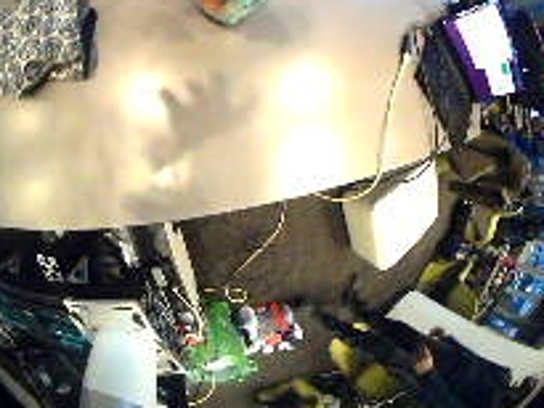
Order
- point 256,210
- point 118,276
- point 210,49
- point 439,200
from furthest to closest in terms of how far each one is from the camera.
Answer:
point 439,200
point 256,210
point 118,276
point 210,49

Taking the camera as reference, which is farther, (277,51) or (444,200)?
(444,200)

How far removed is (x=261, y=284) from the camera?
4.047ft

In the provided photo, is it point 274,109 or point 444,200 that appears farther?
point 444,200

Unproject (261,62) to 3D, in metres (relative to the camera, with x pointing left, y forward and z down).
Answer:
(0.016, 0.231, -0.195)

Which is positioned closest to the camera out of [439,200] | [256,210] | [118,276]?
[118,276]

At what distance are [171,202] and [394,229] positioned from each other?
1101 mm

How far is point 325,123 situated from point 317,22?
17.7 centimetres

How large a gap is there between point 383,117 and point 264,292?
47.54 inches

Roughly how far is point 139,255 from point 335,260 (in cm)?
119.2

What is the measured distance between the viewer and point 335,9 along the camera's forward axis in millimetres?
232

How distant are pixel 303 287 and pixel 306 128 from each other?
1.29m

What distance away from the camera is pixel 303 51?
0.24 m

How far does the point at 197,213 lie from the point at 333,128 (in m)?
0.24

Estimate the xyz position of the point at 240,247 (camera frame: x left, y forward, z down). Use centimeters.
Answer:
(16.8, 109.5, 24.0)

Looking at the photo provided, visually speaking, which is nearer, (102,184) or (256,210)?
(102,184)

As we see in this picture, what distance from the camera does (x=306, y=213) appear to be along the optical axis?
1184mm

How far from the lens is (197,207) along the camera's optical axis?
27.1cm

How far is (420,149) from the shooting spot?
397mm

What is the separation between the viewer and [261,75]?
238 millimetres

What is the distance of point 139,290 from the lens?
25.6 cm

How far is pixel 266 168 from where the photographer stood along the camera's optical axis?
284 mm

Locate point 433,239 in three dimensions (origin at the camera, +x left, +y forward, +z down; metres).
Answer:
(-1.843, 1.964, 0.544)
